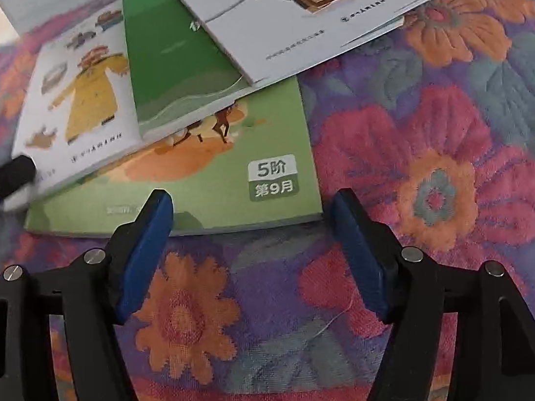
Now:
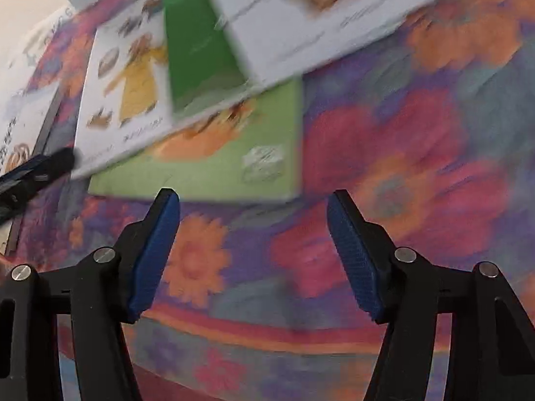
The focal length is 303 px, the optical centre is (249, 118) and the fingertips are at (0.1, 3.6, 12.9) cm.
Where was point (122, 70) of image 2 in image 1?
[71, 83]
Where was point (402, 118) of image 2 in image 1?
[423, 114]
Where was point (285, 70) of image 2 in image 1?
[280, 71]
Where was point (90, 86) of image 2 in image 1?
[31, 104]
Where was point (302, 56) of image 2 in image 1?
[300, 55]
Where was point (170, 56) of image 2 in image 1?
[131, 63]
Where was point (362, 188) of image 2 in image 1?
[401, 193]
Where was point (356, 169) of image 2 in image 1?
[386, 173]
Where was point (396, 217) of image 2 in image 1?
[446, 217]
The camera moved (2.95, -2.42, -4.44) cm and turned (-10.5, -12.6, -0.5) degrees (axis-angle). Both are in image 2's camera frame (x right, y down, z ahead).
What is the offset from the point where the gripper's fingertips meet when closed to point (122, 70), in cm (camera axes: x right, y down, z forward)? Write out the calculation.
Same point in image 1: (71, 83)
Lens distortion: significant, but it mostly cancels in the depth
Without the rotation = (71, 83) rotated by (10.5, 12.6, 0.5) degrees = (147, 30)
Shift in y = 30 - 70 = -40 px
Pixels from centre = 30 - 118 = -88 px
Depth = (focal length * move down - pixels from centre * move ahead) / shift = (303 * (-2.42) - (-88) * (-4.44)) / (-40) = (-733.26 - 390.72) / (-40) = -1123.98 / (-40) = 28.1 cm
Right of the camera: about -12.6 cm
Down from the camera: about -4.7 cm
From the fingertips = (right, down, depth) - fingertips = (-12.6, -4.7, 28.1) - (0.1, 3.6, 12.9) = (-12.7, -8.3, 15.2) cm
Is that point where the fingertips would close? no
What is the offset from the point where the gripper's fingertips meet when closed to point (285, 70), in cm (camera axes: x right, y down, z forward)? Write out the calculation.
Same point in image 1: (280, 71)
Lens distortion: small
Without the rotation = (280, 71) rotated by (10.5, 12.6, 0.5) degrees = (354, 8)
Shift in x = 354 - 285 = 69 px
Pixels from centre = 354 - 249 = 105 px
Depth = (focal length * move right - pixels from centre * move ahead) / shift = (303 * 2.95 - 105 * (-4.44)) / 69 = (893.85 - (-466.2)) / 69 = 1360.05 / 69 = 19.7 cm
Right of the camera = (x - centre x) * depth / focal length = (285 - 249) * 19.7 / 303 = 2.3 cm
Down from the camera = (y - centre y) * depth / focal length = (70 - 118) * 19.7 / 303 = -3.1 cm
From the fingertips = (right, down, depth) - fingertips = (2.3, -3.1, 19.7) - (0.1, 3.6, 12.9) = (2.2, -6.7, 6.8) cm
Is that point where the fingertips would close? no
